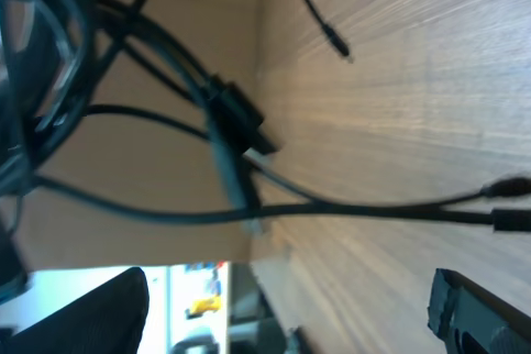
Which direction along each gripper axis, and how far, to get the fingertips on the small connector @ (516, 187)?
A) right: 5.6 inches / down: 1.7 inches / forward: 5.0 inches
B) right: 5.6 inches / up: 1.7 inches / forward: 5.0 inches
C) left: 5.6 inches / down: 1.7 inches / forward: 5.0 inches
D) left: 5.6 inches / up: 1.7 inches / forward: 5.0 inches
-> A) right: 5.6 inches / down: 1.7 inches / forward: 5.0 inches
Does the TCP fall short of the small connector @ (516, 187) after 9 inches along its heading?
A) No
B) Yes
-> A) No
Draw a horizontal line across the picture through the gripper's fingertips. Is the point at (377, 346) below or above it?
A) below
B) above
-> A) below
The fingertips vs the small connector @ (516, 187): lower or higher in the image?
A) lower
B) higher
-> A) lower
